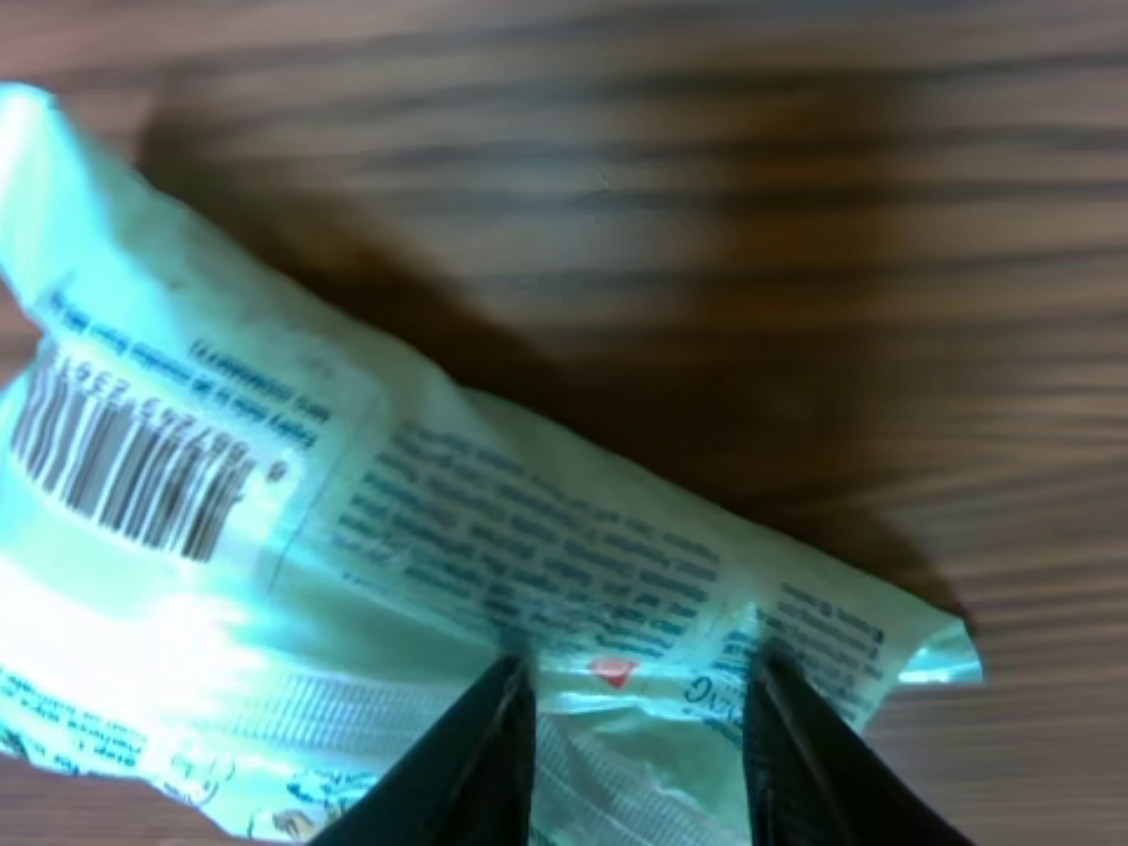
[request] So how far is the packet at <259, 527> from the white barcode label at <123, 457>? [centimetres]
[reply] Somewhere around 1.6 cm.
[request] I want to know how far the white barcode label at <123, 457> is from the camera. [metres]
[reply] 0.081 m.
